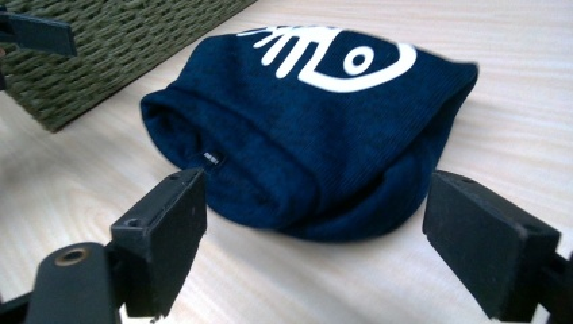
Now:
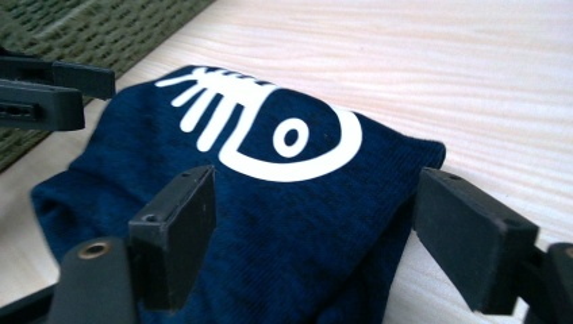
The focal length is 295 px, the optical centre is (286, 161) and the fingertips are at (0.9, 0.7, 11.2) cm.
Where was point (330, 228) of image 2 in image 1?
[394, 111]
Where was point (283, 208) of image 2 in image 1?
[353, 107]
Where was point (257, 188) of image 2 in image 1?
[331, 96]
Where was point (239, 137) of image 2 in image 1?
[315, 62]
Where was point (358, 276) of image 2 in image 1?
[419, 140]
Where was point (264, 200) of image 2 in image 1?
[337, 102]
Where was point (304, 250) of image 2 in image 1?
[373, 128]
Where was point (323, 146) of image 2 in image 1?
[386, 62]
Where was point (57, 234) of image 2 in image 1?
[159, 133]
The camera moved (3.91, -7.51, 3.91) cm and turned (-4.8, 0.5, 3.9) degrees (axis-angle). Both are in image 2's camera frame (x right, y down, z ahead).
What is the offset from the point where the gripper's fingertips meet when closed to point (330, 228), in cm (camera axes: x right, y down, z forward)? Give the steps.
In image 1: (394, 111)
Lens distortion: small
With the camera's turn undone = (394, 111) rotated by (4.8, -0.5, -3.9) degrees = (389, 78)
Shift in y = 78 - 228 = -150 px
Pixels from centre = 78 - 161 = -83 px
Depth = (focal length · move down - pixels from centre · move ahead) / shift = (295 · (-7.51) - (-83) · 3.91) / (-150) = (-2215.45 - (-324.53)) / (-150) = -1890.92 / (-150) = 12.6 cm
Right of the camera = (x - centre x) · depth / focal length = (330 - 286) · 12.6 / 295 = 1.9 cm
Down from the camera = (y - centre y) · depth / focal length = (228 - 161) · 12.6 / 295 = 2.9 cm
From the fingertips = (right, down, depth) - fingertips = (1.9, 2.9, 12.6) - (0.9, 0.7, 11.2) = (1.0, 2.2, 1.4) cm
If I closed now, would that point be between the fingertips? no
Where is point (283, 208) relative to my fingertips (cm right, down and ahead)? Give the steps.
In image 1: (353, 107)
Lens distortion: small
With the camera's turn undone = (353, 107) rotated by (4.8, -0.5, -3.9) degrees = (347, 77)
Shift in y = 77 - 208 = -131 px
Pixels from centre = 77 - 161 = -84 px
Depth = (focal length · move down - pixels from centre · move ahead) / shift = (295 · (-7.51) - (-84) · 3.91) / (-131) = (-2215.45 - (-328.44)) / (-131) = -1887.01 / (-131) = 14.4 cm
Right of the camera = (x - centre x) · depth / focal length = (283 - 286) · 14.4 / 295 = -0.1 cm
Down from the camera = (y - centre y) · depth / focal length = (208 - 161) · 14.4 / 295 = 2.3 cm
From the fingertips = (right, down, depth) - fingertips = (-0.1, 2.3, 14.4) - (0.9, 0.7, 11.2) = (-1.0, 1.6, 3.2) cm
If I closed now, would that point be between the fingertips? no
